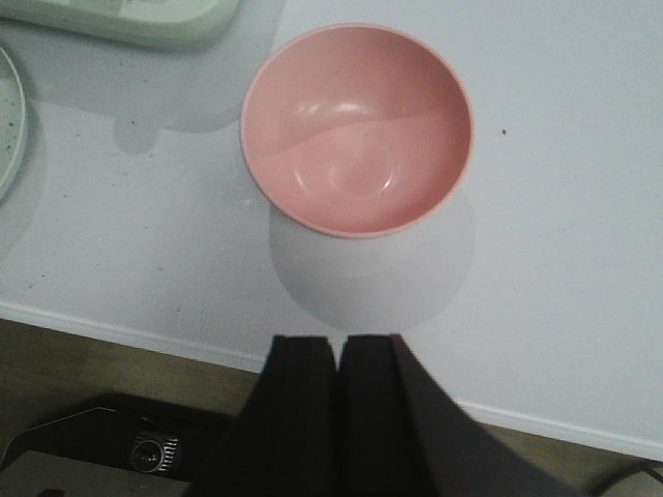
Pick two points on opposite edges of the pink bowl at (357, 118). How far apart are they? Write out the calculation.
True size ≈ 13.3 cm
Edges: (241, 131), (471, 131)
Size in pixels = 471 - 241 = 230 px
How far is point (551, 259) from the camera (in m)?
0.33
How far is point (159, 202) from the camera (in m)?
0.34
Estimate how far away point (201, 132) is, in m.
0.35
